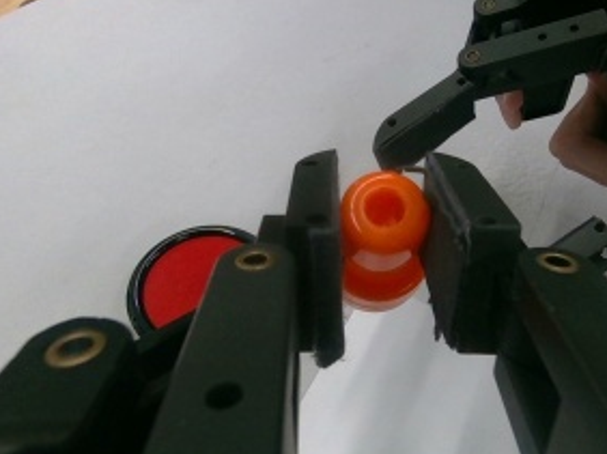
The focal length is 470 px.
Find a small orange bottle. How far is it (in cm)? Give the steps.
Pixel: (384, 211)
Opposite edges: (385, 173), (385, 308)
Size in pixels = 308 - 173 = 135 px
Actual size ~ 3.3 cm
Depth = focal length * actual size / size in pixels = 470 * 3.3 / 135 = 11.5 cm
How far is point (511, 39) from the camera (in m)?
0.157
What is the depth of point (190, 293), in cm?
20.7
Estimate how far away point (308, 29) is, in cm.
36.2
